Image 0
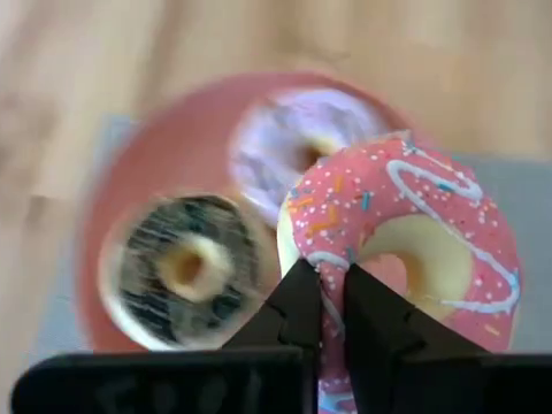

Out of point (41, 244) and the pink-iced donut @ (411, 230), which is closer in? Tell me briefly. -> The closer one is the pink-iced donut @ (411, 230).
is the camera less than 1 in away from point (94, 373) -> No.
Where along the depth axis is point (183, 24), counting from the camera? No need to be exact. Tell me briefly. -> That's 11 in.
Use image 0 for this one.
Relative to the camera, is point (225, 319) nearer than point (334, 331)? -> No.
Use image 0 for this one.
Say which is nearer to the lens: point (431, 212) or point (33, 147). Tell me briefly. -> I'd say point (431, 212).
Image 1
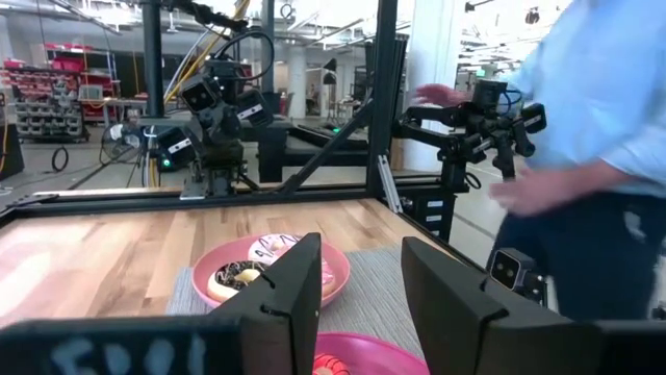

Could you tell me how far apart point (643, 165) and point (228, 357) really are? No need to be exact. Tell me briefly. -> Best guess: 27 in.
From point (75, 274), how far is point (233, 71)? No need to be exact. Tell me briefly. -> Looks like 15 in.
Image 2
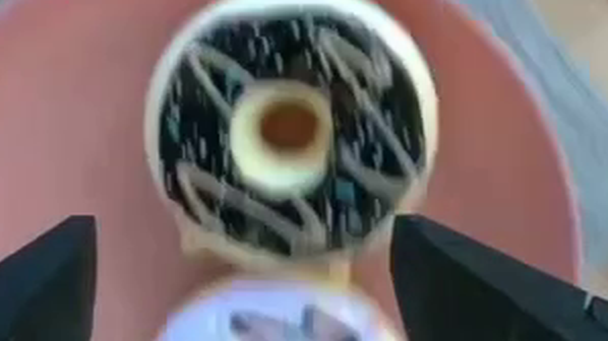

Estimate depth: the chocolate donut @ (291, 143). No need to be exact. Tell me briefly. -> It's roughly 7 in from the lens.
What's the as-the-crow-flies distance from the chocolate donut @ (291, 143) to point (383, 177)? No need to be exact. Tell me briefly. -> Just about 1 in.
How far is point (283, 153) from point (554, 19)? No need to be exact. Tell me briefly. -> Looks like 4 in.
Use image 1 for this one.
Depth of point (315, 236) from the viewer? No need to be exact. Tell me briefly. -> The camera is 4 in from point (315, 236).
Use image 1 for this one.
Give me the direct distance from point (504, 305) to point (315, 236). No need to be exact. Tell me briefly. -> 2 in
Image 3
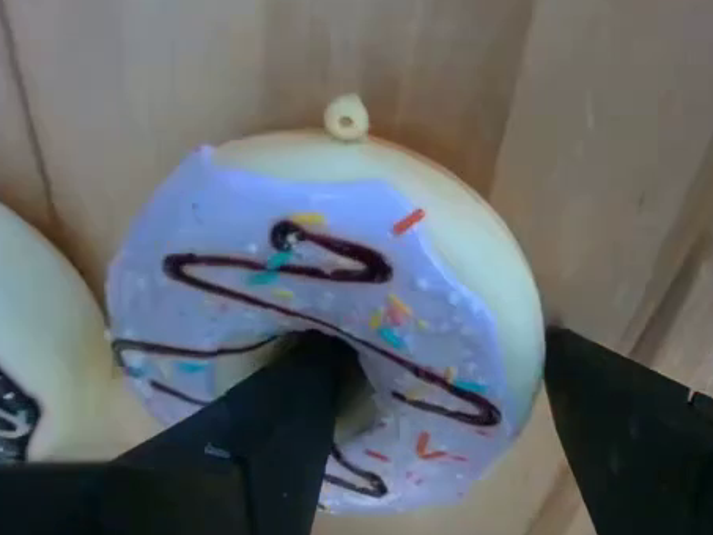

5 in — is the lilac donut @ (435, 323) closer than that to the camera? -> Yes.
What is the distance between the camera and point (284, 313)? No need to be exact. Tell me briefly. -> About 3 in.
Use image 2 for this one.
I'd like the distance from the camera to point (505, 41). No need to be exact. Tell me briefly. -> It's roughly 9 in from the lens.
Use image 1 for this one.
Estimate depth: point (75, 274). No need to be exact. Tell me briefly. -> It's 17 in away.
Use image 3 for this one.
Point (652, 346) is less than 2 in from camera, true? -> No.
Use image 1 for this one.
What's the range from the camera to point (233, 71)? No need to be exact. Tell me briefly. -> Roughly 22 in from the viewpoint.
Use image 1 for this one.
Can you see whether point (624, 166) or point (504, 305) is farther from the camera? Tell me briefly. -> Point (624, 166), it's more distant.
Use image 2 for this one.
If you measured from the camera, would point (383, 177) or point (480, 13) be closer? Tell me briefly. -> The nearer one is point (383, 177).
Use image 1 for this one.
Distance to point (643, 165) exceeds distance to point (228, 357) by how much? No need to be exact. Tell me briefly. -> Close to 19 in.
